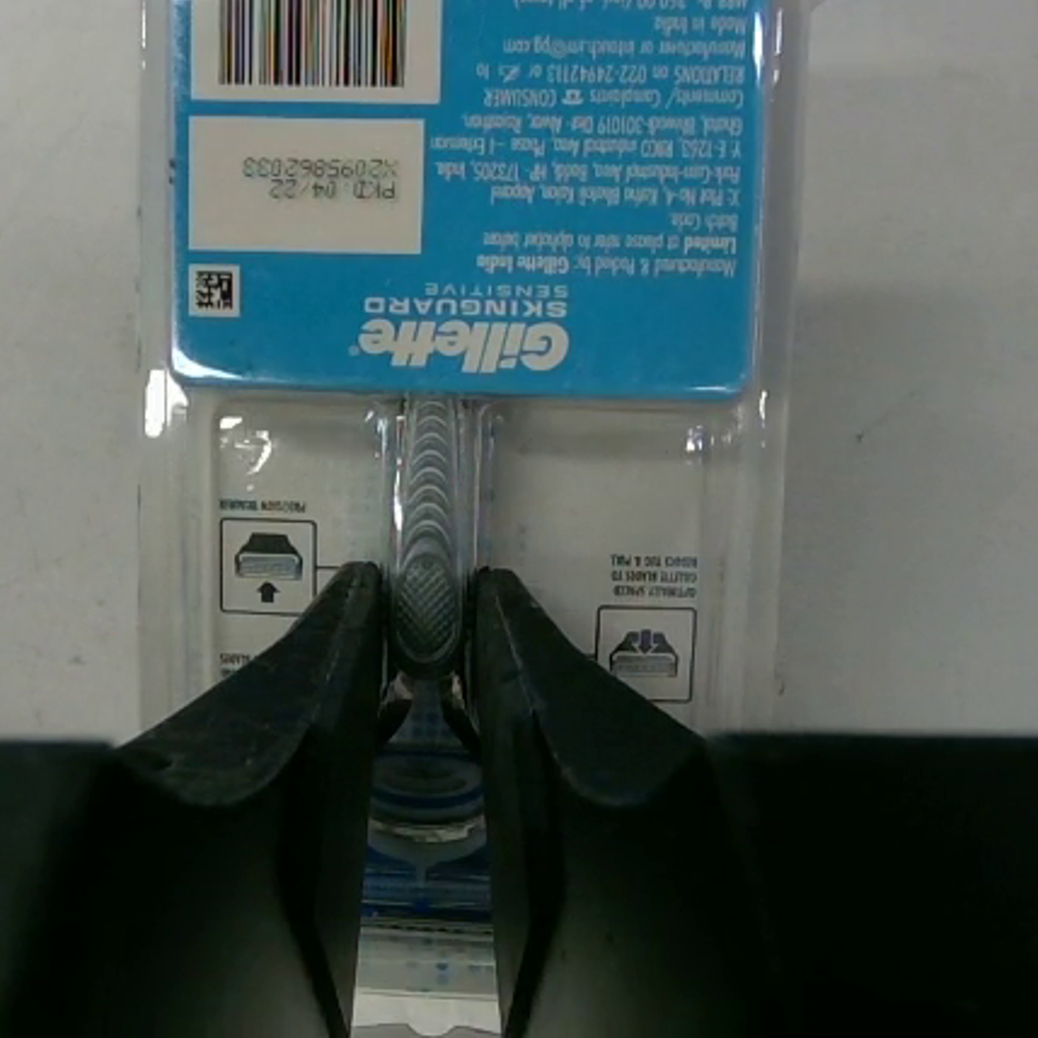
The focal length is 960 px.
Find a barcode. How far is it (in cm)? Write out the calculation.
Pixel: (315, 15)
Edges: (218, 16), (405, 16)
Span in pixels = 405 − 218 = 187 px
Actual span ≈ 2.5 cm
Distance = focal length × actual span ÷ span in pixels = 960 × 2.5 ÷ 187 = 12.8 cm
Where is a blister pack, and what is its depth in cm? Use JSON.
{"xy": [470, 153], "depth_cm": 12.6}
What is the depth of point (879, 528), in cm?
24.4
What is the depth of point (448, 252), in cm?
12.8
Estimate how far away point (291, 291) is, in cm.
13.0
